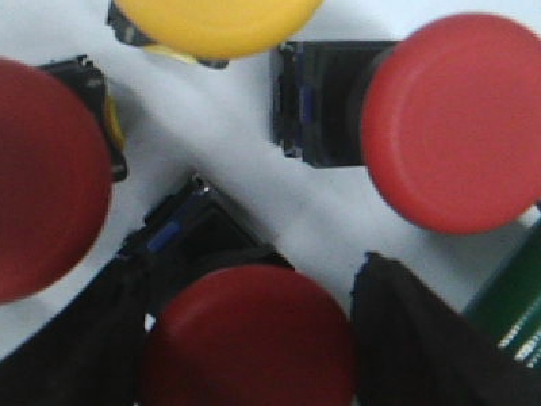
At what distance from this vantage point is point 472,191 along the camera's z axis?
0.116 meters

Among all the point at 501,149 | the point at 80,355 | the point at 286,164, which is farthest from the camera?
the point at 286,164

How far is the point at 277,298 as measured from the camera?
114 millimetres

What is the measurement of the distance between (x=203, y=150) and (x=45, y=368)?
104 mm

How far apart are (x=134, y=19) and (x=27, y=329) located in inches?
4.44

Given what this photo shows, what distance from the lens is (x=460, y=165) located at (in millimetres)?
114

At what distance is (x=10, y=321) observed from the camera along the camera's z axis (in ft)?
0.592

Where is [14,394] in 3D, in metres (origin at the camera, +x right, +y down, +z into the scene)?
(-0.029, 0.021, 0.076)

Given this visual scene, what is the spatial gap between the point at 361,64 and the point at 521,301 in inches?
2.32

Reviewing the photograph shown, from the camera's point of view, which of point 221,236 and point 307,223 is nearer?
point 221,236

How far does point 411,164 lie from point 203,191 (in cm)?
6.8

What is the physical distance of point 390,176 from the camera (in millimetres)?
113

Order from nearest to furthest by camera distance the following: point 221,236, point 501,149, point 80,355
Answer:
1. point 80,355
2. point 501,149
3. point 221,236

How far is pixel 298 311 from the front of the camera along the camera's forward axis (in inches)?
4.54

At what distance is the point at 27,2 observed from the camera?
161mm

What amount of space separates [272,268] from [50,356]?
43 millimetres

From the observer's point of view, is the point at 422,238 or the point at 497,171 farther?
the point at 422,238

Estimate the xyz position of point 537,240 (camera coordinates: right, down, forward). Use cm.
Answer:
(5.5, 0.8, 14.1)

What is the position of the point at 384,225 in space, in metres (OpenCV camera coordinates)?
(0.034, 0.006, 0.198)

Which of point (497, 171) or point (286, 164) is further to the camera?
point (286, 164)

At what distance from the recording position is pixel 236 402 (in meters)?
0.115

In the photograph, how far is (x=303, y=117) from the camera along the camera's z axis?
6.12 inches

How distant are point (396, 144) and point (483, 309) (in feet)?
0.162
